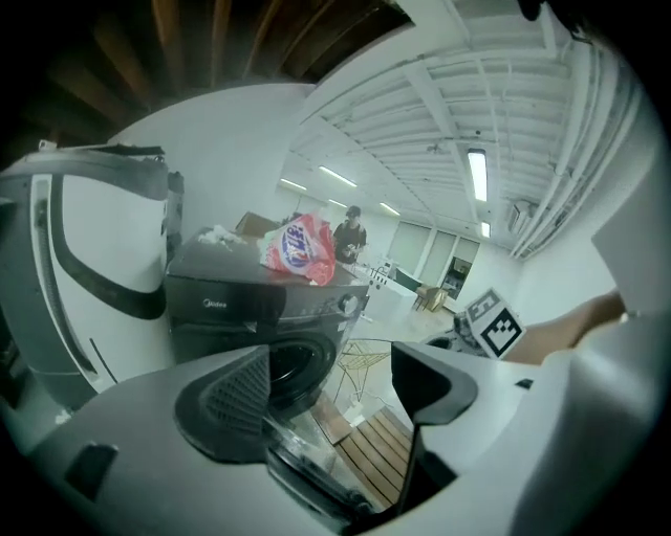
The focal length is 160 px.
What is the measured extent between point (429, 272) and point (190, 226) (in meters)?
5.95

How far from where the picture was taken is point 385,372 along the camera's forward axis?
147.2 centimetres

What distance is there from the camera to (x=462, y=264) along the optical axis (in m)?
4.17

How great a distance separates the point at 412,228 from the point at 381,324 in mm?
4131

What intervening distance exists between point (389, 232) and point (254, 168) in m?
5.06

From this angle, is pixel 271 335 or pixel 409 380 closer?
pixel 409 380

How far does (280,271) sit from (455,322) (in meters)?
0.41

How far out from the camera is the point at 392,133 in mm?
1764

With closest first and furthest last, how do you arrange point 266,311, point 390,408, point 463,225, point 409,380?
point 409,380
point 266,311
point 390,408
point 463,225

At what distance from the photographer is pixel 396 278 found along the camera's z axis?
5.05 metres

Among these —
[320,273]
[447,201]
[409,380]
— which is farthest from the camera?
[447,201]

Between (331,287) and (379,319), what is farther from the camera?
(379,319)

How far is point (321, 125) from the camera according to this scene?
203.0 cm

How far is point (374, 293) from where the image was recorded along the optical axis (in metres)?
3.04

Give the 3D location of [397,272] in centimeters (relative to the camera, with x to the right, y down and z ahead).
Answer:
(223.8, 11.7, 510.8)

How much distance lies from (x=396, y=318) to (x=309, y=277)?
2.78m

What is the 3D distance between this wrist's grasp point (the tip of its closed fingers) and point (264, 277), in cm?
28.9

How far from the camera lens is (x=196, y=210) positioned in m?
1.14

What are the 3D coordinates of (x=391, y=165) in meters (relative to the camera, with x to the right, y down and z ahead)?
(1.184, -2.046, 2.692)

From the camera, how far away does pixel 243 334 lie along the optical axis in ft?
1.08

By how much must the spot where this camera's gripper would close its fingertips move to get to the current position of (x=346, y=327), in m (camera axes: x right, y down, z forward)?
(0.047, 0.158, 0.446)

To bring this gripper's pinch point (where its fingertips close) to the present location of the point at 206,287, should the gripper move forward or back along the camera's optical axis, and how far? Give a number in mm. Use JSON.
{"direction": "forward", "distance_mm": 145}

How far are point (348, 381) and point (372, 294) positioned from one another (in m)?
2.01

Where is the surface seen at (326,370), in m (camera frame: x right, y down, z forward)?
(-0.021, 0.439, 0.620)

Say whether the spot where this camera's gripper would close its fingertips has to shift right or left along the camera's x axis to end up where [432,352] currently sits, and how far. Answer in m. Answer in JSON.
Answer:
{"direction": "right", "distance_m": 0.040}

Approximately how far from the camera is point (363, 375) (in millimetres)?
1351

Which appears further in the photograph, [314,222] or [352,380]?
[352,380]
